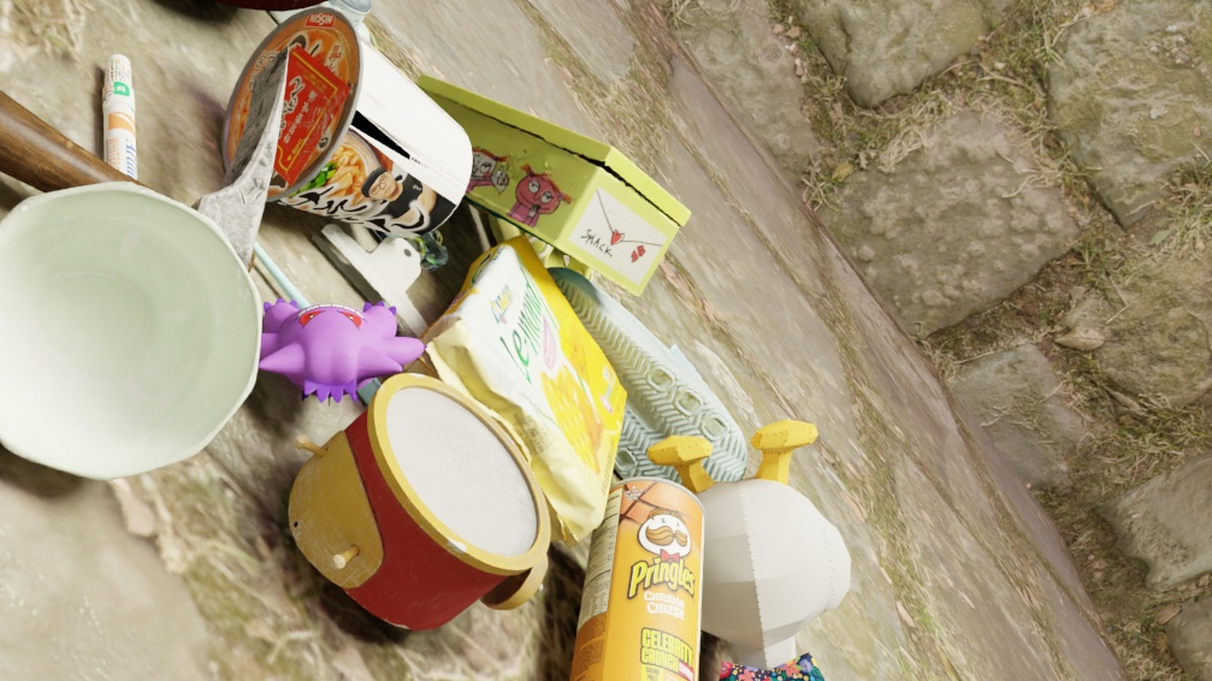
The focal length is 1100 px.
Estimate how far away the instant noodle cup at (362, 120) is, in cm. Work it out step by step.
Edges: (247, 60), (447, 219)
Real size ≈ 16.3 cm
Size in pixels = √((447 − 247)² + (219 − 60)²) = 256 px
Depth = focal length × real size ÷ size in pixels = 1100 × 16.3 ÷ 256 = 70.0 cm
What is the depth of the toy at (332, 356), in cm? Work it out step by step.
Edges: (260, 348), (423, 351)
Real size ≈ 8.8 cm
Size in pixels = √((423 − 260)² + (351 − 348)²) = 163 px
Depth = focal length × real size ÷ size in pixels = 1100 × 8.8 ÷ 163 = 59.4 cm
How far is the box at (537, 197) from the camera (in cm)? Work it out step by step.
Edges: (418, 84), (678, 232)
Real size ≈ 23.3 cm
Size in pixels = √((678 − 418)² + (232 − 84)²) = 299 px
Depth = focal length × real size ÷ size in pixels = 1100 × 23.3 ÷ 299 = 85.7 cm
